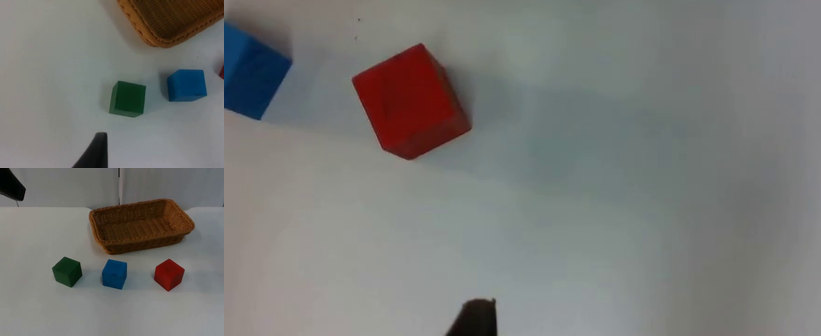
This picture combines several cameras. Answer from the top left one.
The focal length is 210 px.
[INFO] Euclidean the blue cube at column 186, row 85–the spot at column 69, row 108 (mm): 210
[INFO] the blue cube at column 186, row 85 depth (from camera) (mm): 381
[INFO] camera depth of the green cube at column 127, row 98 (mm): 352
